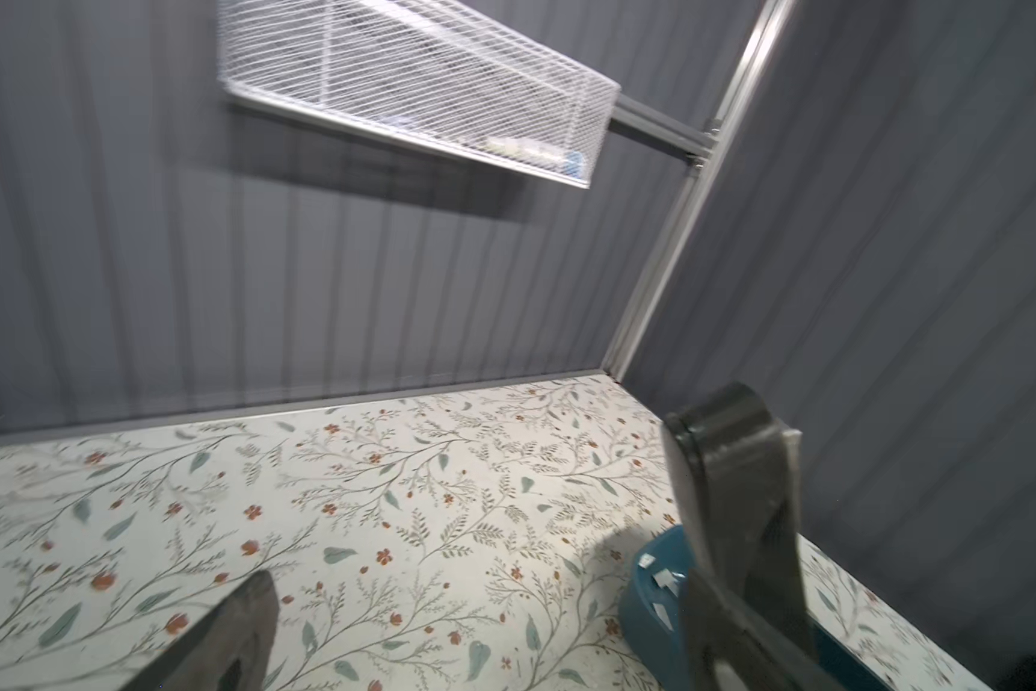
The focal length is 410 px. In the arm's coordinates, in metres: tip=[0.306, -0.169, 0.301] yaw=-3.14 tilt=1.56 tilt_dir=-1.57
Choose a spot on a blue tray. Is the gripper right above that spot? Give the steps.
Blue tray: pixel (643, 612)
Going straight down, the gripper lands: below the image
Gap right in the image: about 0.215 m
Gap up in the image: about 0.171 m
Image right, in the arm's axes = (cos(yaw), sin(yaw)) = (cos(-3.14), sin(-3.14)) = (-1.000, -0.002)
Image up, in the arm's axes = (-sin(yaw), cos(yaw)) = (0.002, -1.000)
Move = gap right * image right + gap up * image up = 0.215 * (-1.000, -0.002) + 0.171 * (0.002, -1.000) = (-0.215, -0.171) m
Goal = tip + move = (0.306, -0.169) + (-0.215, -0.171) = (0.091, -0.340) m
Distance to move = sqrt((-0.215)^2 + (-0.171)^2) = 0.275 m
Lined up (within 0.02 m)? 0.275 >= 0.02, so no
